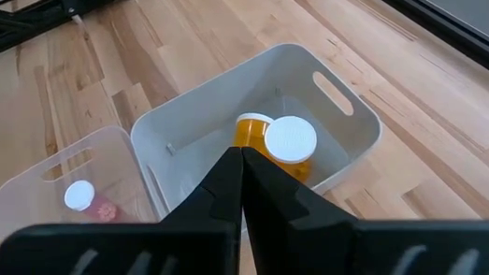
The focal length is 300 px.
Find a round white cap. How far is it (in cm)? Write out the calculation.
Location: (79, 195)
Edges: (72, 208), (86, 181)
Size in the image = sqrt((86 - 72)**2 + (208 - 181)**2) = 30 px
Actual size ~ 2.6 cm
Distance = focal length * actual size / size in the image = 300 * 2.6 / 30 = 26.0 cm
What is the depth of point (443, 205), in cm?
27.6
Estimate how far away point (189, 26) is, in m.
0.480
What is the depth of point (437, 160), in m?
0.299
